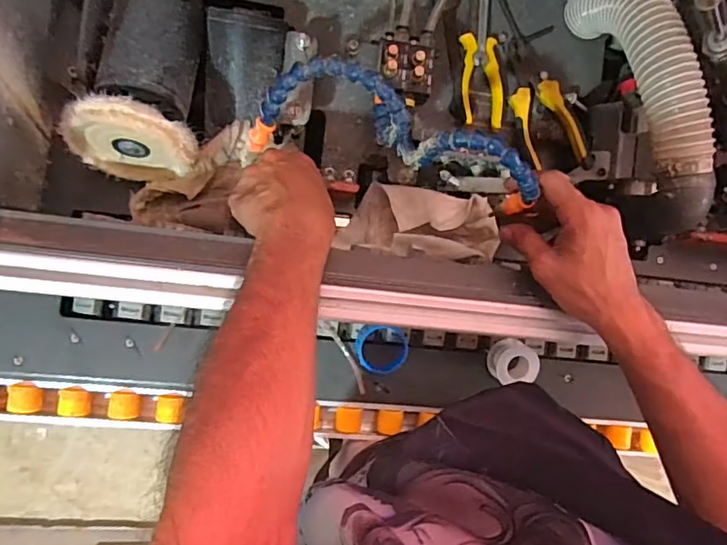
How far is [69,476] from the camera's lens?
51.53 inches

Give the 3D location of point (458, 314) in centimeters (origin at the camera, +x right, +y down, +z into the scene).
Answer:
(8.1, 3.6, 45.8)

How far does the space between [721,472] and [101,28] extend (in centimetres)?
59.3

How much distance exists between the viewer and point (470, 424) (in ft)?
1.415

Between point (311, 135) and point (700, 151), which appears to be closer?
point (700, 151)

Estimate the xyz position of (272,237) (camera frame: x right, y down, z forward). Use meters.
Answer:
(-0.065, -0.025, 0.400)

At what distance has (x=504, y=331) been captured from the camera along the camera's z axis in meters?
0.456

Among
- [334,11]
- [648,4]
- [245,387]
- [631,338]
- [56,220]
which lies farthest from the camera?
[334,11]

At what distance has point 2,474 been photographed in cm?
123.2

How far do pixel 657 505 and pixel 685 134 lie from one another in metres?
0.333

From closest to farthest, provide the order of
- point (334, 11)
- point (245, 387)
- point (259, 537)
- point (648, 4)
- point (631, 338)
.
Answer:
point (259, 537) < point (245, 387) < point (631, 338) < point (648, 4) < point (334, 11)

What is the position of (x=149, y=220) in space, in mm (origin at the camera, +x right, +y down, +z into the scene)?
(-199, -49, 527)

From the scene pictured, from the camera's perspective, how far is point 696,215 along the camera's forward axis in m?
0.490

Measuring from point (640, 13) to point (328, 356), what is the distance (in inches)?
17.83

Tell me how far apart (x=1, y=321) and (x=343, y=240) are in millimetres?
330

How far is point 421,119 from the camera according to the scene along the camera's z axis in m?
0.574

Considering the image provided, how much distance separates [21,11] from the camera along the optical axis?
1.376ft

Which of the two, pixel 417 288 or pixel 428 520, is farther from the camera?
pixel 417 288

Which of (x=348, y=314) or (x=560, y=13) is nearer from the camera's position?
(x=348, y=314)

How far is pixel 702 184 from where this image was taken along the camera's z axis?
1.561ft

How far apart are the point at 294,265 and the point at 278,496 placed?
0.503 feet

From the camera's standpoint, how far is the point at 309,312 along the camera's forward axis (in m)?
0.362

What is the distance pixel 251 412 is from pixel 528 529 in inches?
6.37
